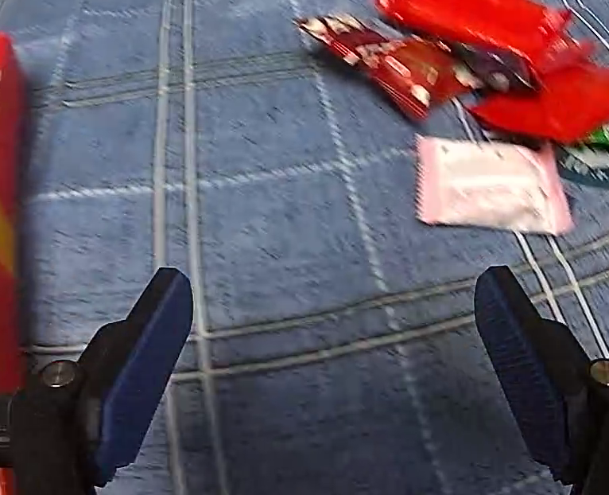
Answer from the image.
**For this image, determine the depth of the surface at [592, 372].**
About 7cm.

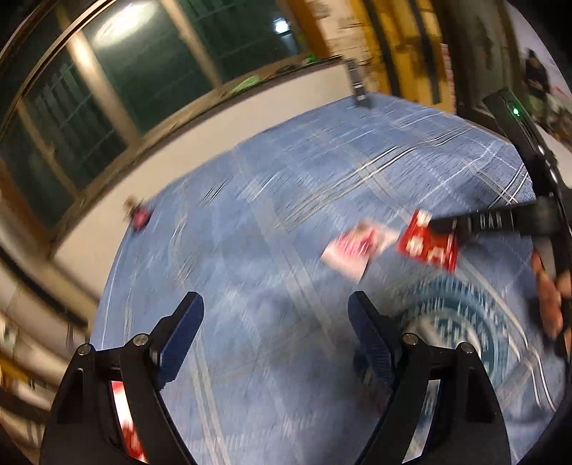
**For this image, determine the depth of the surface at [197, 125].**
About 110cm.

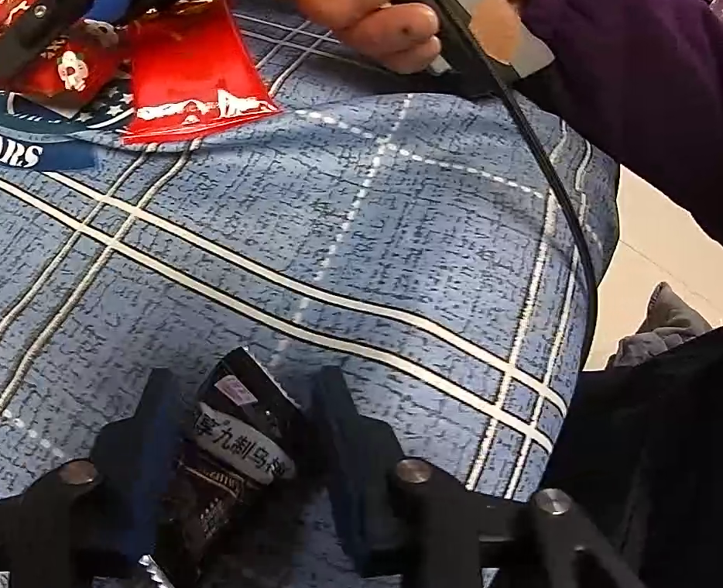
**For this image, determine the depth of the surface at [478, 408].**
About 14cm.

